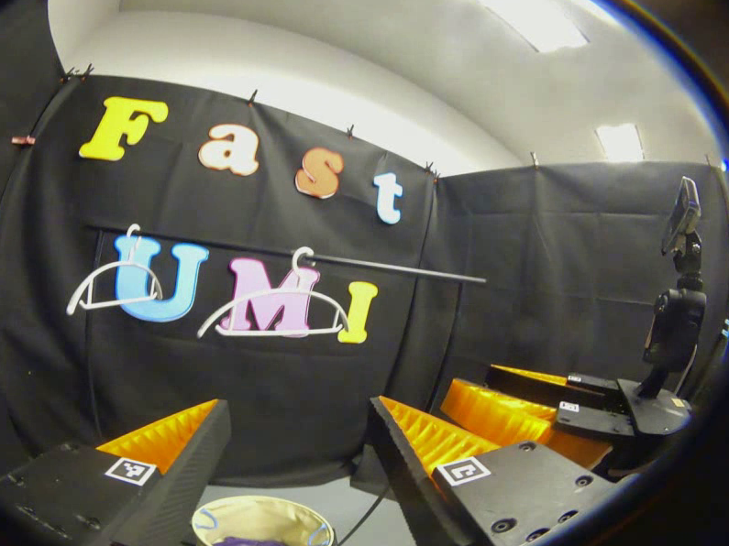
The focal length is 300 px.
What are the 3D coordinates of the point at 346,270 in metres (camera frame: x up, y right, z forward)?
(0.011, -0.076, 1.235)

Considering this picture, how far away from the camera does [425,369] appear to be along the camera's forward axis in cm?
132.0

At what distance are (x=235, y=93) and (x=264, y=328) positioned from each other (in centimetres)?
115.0

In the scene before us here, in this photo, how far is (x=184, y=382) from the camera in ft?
2.806

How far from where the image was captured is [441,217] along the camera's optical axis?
1.441m

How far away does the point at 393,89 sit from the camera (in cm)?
170.2

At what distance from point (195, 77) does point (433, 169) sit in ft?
4.741

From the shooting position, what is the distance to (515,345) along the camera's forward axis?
1021 mm

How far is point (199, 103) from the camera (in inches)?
33.70

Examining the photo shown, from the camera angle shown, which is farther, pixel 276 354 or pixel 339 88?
pixel 339 88

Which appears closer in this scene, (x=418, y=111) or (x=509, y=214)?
(x=509, y=214)

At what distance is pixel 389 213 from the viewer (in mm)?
1357

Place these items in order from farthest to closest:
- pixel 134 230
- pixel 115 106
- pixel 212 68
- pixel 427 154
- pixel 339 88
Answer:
pixel 427 154, pixel 339 88, pixel 212 68, pixel 115 106, pixel 134 230

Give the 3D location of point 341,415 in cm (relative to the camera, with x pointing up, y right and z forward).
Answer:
(-75.8, -7.4, 123.1)

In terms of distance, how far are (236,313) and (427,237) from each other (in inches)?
39.55

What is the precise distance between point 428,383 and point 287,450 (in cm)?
74.4

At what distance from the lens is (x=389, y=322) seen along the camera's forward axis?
1.361m
